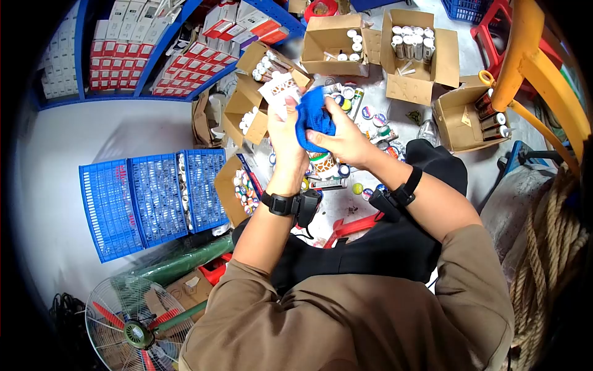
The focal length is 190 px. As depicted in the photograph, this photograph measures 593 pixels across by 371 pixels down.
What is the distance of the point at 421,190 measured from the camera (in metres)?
0.28

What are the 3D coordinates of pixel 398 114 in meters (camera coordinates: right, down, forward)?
(0.463, -0.344, 0.841)

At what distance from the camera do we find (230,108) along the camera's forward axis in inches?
44.43

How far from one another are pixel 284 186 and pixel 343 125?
0.14 meters

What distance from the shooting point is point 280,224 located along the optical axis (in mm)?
345

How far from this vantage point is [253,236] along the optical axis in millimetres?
338

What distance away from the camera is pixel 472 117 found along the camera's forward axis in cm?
64.3

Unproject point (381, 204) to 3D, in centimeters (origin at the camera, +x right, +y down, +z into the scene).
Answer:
(14.1, 4.0, 34.1)

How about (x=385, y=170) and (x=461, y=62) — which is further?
(x=461, y=62)

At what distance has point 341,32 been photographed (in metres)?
0.74

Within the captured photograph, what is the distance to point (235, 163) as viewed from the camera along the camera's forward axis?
145.6 centimetres

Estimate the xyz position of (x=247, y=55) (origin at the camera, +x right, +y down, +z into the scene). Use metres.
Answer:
(-0.360, -0.775, 0.929)

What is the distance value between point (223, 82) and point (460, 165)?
188.7 cm

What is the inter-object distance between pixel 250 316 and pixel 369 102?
1.01 meters

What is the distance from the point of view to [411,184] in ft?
0.94

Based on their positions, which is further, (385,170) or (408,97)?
(408,97)

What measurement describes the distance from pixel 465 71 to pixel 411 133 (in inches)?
20.78

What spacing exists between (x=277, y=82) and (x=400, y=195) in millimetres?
280

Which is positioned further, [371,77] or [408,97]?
[371,77]

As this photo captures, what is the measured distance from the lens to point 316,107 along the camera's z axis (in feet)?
0.91

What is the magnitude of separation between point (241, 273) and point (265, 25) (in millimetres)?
1069
